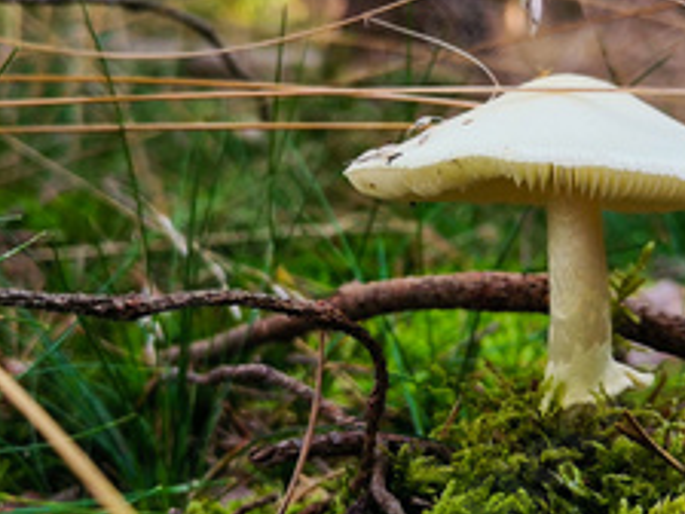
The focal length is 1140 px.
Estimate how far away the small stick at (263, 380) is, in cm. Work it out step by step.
Edge pixels: (188, 373), (358, 422)
Real span ≈ 3.2 cm
Apparent span = sqrt((358 - 188)^2 + (422 - 373)^2) = 177 px
Depth = focal length * real span / apparent span = 1140 * 3.2 / 177 = 20.6 cm
